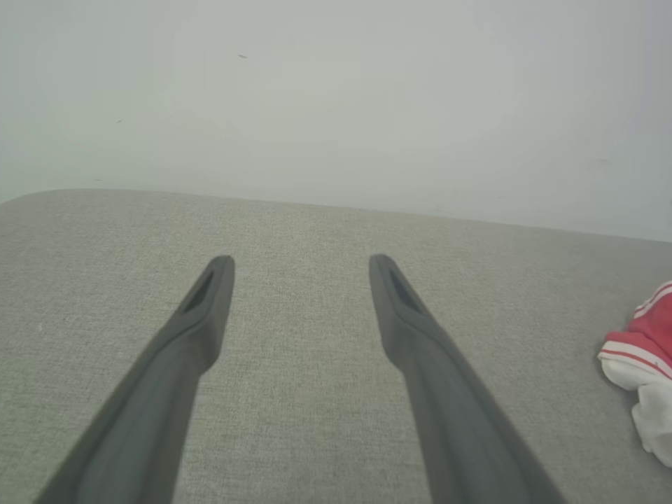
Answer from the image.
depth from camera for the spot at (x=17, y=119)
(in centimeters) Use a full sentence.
The distance between the lens and the spot at (x=17, y=119) is 52.8 centimeters.
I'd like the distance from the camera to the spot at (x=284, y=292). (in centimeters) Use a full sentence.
From the lens, the spot at (x=284, y=292) is about 29.3 centimeters away.
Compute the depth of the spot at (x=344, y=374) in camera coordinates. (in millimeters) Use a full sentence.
From the viewpoint of this photo, the spot at (x=344, y=374) is 236 millimeters away.
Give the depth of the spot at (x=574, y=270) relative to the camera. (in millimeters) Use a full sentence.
The spot at (x=574, y=270) is at a depth of 396 millimeters.
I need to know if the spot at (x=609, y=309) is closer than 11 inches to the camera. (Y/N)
N
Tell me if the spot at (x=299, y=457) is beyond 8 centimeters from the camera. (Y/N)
Y
